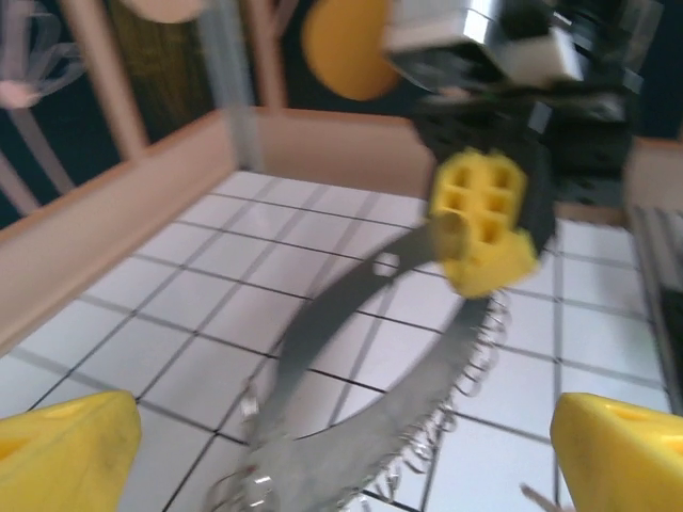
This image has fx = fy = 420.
Query: Depth of the point at (622, 37) from the viewer (inches)? Number only.
Result: 8.5
Query: Pick the nearer of the point at (600, 277) and the point at (580, 216).
Result: point at (600, 277)
Query: Find the depth of the point at (314, 281). Answer in inches. Number only.
Result: 22.6
